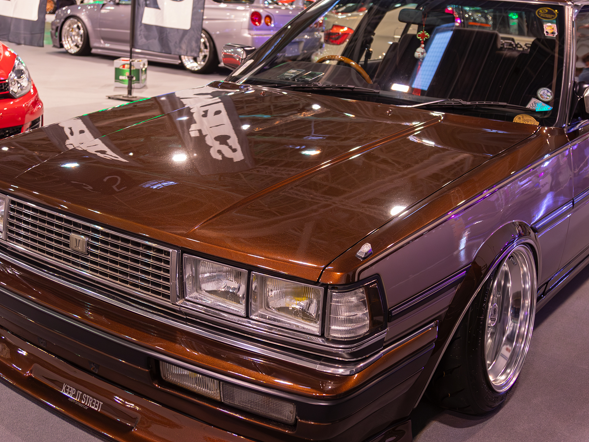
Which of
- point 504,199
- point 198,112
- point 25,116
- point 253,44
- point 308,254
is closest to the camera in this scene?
point 308,254

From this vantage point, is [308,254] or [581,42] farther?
[581,42]

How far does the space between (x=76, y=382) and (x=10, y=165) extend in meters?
0.67

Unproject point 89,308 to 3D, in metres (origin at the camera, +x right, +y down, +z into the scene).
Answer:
(-0.53, 0.22, 1.77)

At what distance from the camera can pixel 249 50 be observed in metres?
3.34

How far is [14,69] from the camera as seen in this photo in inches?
173

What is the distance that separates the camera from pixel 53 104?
6.69 metres

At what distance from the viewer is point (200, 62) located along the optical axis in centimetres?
961

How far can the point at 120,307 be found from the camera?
173 centimetres

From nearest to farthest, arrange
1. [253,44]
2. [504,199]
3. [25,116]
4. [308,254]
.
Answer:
[308,254], [504,199], [25,116], [253,44]

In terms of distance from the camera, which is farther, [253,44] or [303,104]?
[253,44]

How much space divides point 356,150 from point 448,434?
0.92 metres

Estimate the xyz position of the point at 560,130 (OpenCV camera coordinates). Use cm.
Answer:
(93, -31, 241)

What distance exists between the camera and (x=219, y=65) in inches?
389

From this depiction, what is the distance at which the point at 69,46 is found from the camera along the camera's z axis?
10712 millimetres

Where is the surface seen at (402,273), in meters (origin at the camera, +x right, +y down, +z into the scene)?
(0.25, 0.12, 1.60)

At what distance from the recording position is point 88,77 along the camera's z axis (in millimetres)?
8648

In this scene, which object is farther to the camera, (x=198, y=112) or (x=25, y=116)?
(x=25, y=116)

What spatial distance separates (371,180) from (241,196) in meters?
0.37

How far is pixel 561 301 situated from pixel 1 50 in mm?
3729

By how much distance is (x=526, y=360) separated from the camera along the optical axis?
2.63m

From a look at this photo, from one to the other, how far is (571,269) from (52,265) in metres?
2.01

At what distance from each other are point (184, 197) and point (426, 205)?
609mm
